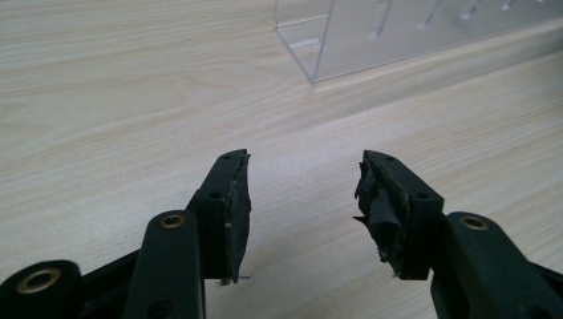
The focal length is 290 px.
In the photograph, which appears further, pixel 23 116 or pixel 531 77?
pixel 531 77

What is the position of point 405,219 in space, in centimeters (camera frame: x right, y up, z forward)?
(3.2, -1.6, 7.5)

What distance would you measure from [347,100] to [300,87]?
1.29 inches

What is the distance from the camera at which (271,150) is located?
0.554 feet

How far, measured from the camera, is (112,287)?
0.063 m

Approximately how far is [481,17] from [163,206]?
252 millimetres

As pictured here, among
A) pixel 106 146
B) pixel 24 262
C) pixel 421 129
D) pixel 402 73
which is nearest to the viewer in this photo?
pixel 24 262

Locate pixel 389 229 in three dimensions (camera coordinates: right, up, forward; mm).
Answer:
(29, -19, 78)

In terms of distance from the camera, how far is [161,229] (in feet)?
0.216

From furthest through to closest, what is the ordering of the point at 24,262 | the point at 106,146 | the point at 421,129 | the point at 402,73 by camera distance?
the point at 402,73 > the point at 421,129 > the point at 106,146 > the point at 24,262

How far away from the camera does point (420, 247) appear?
0.248ft

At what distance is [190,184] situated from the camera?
154mm

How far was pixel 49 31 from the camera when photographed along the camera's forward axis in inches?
8.16

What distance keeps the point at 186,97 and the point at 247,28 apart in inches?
3.23

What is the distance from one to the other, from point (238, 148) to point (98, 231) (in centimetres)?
8.1

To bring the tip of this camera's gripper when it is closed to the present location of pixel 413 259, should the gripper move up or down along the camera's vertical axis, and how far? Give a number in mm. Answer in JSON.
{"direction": "down", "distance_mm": 19}

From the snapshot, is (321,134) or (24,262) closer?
(24,262)

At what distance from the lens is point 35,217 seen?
13.8 centimetres

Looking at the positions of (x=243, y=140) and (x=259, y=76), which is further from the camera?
(x=259, y=76)

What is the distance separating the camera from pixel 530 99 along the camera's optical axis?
0.685 ft

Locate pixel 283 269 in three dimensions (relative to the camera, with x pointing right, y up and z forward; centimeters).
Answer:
(0.1, -5.1, 13.5)

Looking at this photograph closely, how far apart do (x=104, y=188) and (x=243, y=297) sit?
0.091 meters

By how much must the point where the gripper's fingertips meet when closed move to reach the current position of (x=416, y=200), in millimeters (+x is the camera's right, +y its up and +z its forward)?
(24, -3, -41)

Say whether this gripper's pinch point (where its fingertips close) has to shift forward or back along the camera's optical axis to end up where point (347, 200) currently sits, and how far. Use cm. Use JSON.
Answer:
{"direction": "forward", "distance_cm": 4.3}

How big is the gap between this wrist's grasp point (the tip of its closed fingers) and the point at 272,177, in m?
0.049

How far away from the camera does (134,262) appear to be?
0.067 meters

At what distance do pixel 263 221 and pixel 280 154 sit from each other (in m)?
0.041
